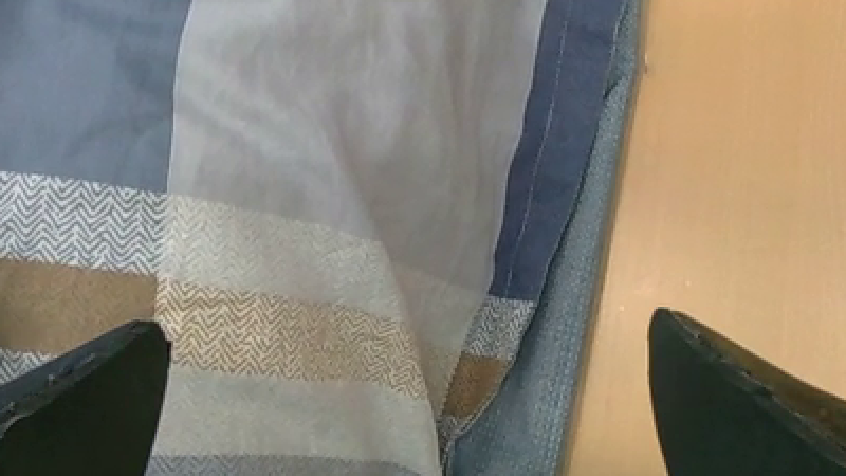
1. How far across, left or right, is the pillowcase near 305,32 from the jaws? (Unit: cm) Return JSON. Use signs: + is right.
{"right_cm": -3.5}
2. How far should I advance the hand so its fingertips are level with the pillowcase near 305,32? (Unit: cm) Return JSON.
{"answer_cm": 14.0}
